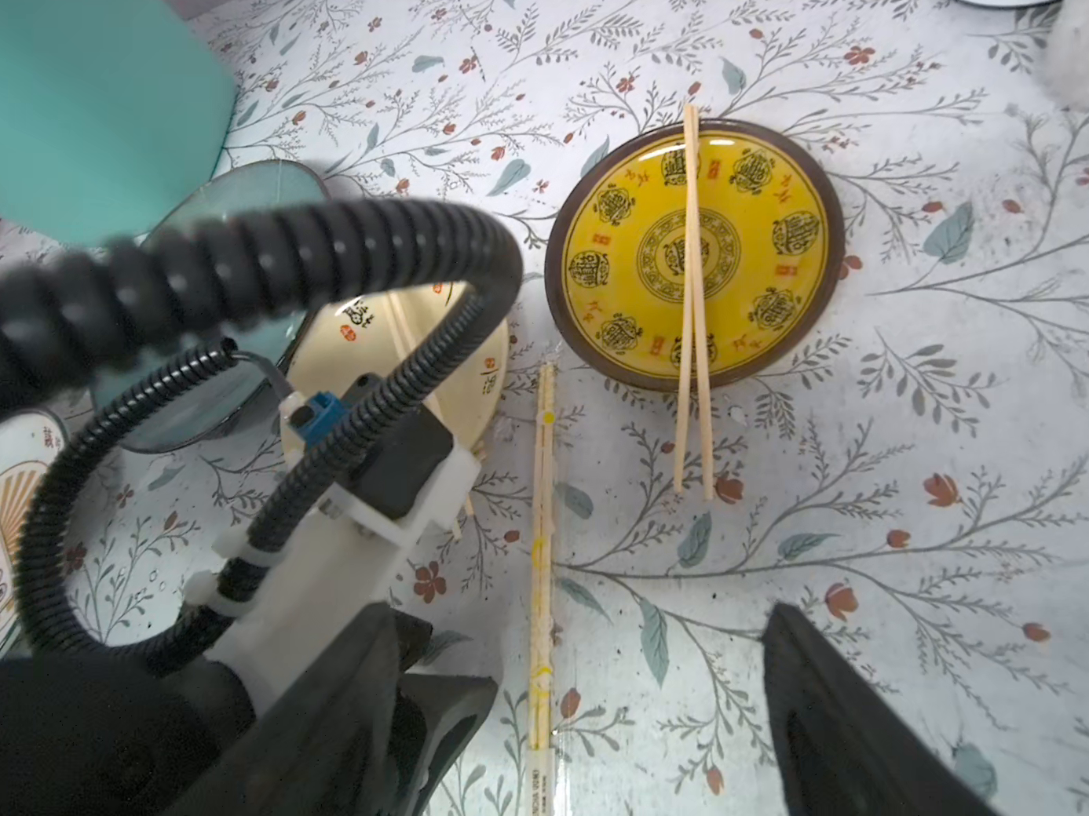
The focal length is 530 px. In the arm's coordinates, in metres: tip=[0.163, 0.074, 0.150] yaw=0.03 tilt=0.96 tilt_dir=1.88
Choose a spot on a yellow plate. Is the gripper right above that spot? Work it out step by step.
Yellow plate: at (771, 212)
Spot straight below the gripper: (707, 621)
Offset right in the picture: about 0.049 m
Offset up in the picture: about 0.182 m
Picture right, in the arm's axes = (cos(yaw), sin(yaw)) = (cos(0.03), sin(0.03)) = (1.000, 0.030)
Picture up, in the arm's axes = (-sin(yaw), cos(yaw)) = (-0.030, 1.000)
Move = offset right * picture right + offset up * picture up = 0.049 * (1.000, 0.030) + 0.182 * (-0.030, 1.000) = (0.044, 0.183) m
Goal = tip + move = (0.163, 0.074) + (0.044, 0.183) = (0.207, 0.257) m
Distance to move = sqrt(0.044^2 + 0.183^2) = 0.188 m
Lined up (within 0.02 m)? 0.188 >= 0.02, so no
